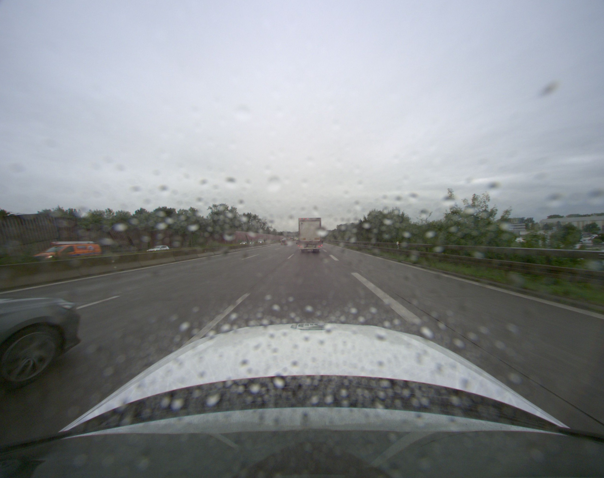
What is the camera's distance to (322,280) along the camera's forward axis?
829 centimetres

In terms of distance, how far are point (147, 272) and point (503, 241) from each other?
75.5 ft

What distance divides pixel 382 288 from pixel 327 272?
11.6 ft

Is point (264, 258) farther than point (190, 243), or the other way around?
point (190, 243)

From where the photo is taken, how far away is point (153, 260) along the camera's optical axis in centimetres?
1491

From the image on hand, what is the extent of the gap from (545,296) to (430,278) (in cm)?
318

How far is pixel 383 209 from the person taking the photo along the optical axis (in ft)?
145

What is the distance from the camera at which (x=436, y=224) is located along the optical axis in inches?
780

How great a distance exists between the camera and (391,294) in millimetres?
6046

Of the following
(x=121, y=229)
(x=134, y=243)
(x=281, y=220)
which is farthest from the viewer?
(x=134, y=243)

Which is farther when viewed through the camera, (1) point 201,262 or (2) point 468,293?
(1) point 201,262

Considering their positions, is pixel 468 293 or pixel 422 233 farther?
pixel 422 233

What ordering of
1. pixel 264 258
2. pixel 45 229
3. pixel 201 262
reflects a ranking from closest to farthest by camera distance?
pixel 201 262 < pixel 264 258 < pixel 45 229

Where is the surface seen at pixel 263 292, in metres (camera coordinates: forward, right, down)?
(6.60, -1.24, 1.57)

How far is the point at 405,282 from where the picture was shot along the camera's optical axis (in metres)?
7.68

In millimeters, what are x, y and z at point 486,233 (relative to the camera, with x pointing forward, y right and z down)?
(17088, 13633, -306)

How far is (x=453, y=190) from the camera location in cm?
1958

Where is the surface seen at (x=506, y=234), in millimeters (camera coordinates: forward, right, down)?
(16428, 14546, -255)

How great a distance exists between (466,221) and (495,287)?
14773mm

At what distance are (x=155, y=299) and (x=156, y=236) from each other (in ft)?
159

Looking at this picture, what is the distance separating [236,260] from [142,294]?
1043 cm

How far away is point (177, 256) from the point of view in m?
17.6

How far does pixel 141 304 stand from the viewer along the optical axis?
5.52 m
